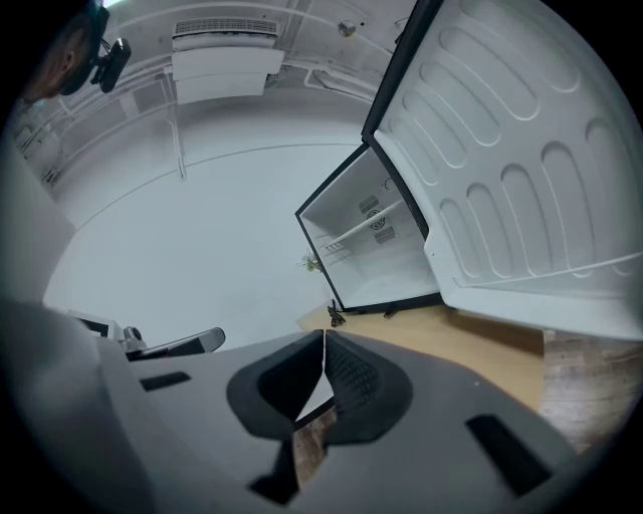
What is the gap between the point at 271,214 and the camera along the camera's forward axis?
3.508ft

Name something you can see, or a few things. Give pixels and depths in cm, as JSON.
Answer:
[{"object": "shelf", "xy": [364, 225], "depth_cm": 47.4}]

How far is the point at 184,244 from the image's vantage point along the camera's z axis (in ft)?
2.578

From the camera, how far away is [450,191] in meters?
0.194

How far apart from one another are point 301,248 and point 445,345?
997 mm

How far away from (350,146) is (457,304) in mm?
2096

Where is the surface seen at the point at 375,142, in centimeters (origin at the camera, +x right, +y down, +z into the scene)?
(10.7, -25.1, 27.3)

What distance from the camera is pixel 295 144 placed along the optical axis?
1318 mm

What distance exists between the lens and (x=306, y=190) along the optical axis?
124.4cm

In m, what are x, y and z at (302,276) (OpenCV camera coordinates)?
(-0.161, 0.132, 1.061)

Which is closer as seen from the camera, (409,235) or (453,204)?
(453,204)

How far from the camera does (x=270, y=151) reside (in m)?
1.182

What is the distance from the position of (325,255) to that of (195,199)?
1.053m

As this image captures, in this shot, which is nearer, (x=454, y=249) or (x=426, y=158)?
(x=426, y=158)

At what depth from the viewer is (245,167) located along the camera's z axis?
3.466 ft

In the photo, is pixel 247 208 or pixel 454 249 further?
pixel 247 208

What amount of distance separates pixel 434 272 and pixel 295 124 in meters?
1.994

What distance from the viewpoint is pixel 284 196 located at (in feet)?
3.754
